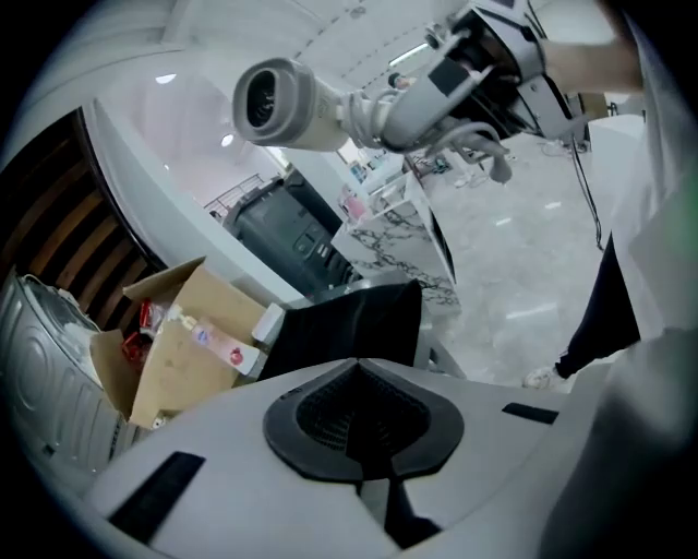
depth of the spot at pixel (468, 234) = 51 in
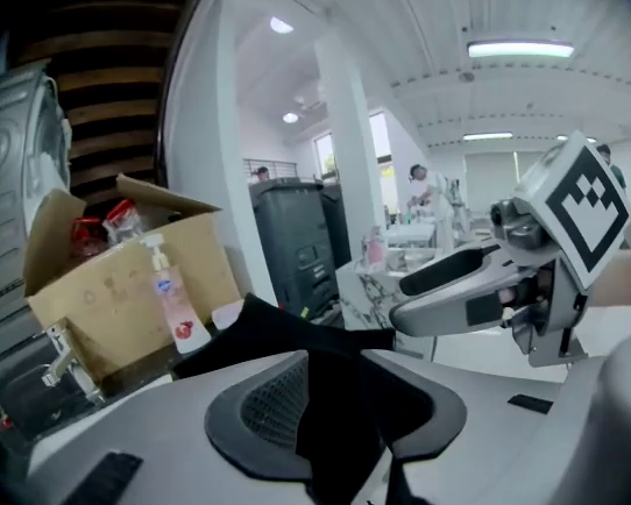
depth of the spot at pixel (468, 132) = 103 in
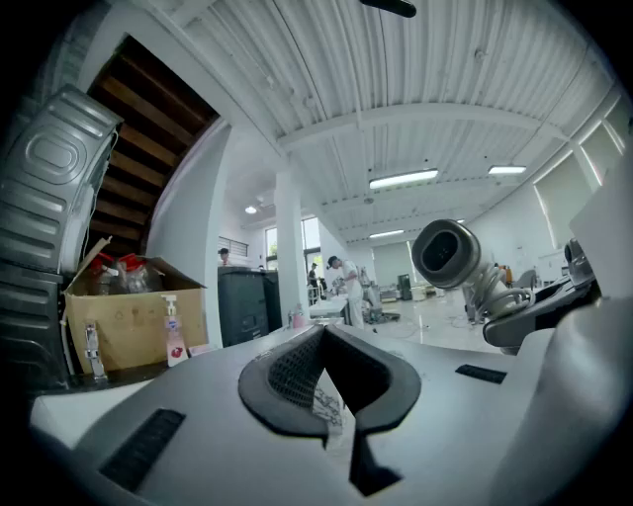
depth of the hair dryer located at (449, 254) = 5 in
